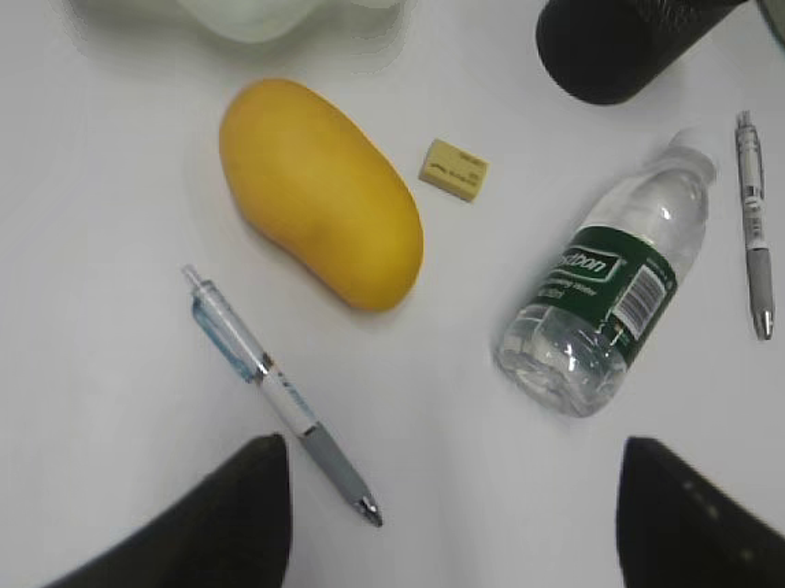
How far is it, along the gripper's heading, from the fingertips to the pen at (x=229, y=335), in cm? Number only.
17.5
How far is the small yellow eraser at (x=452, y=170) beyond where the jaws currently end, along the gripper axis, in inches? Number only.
9.9
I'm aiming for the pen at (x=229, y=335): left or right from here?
left
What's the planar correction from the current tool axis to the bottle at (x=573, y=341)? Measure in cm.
5.8 to the right, then 5.3 down
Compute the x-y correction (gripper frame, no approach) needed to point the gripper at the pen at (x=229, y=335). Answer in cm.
9.7 to the left, then 4.8 down
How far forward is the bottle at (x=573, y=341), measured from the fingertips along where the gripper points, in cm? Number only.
17.9
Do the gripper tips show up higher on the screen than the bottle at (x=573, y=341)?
no
